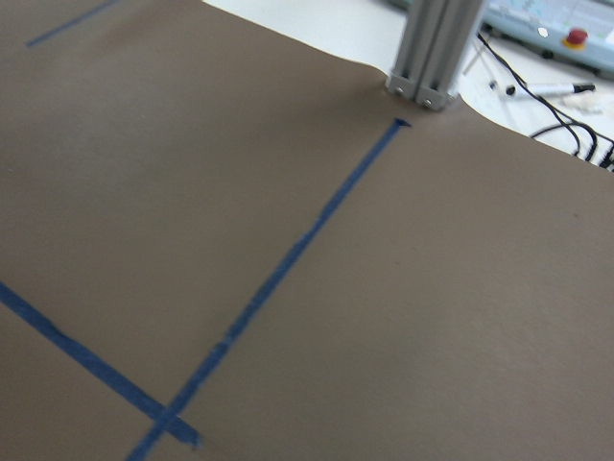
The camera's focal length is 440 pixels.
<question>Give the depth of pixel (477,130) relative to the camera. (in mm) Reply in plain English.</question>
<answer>Pixel (477,130) lies at roughly 399mm from the camera.</answer>
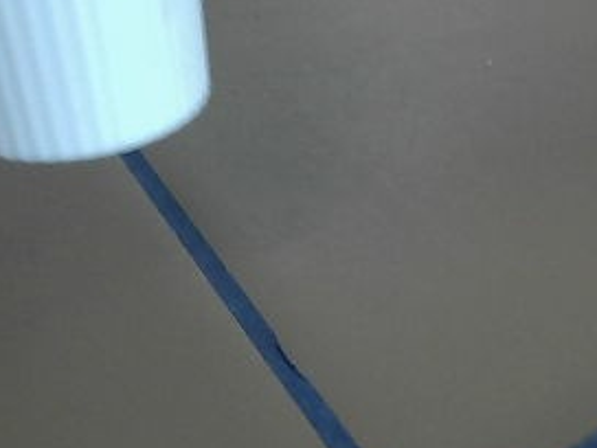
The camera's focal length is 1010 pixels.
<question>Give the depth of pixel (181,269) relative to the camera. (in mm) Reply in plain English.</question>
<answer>Pixel (181,269) lies at roughly 451mm from the camera.</answer>
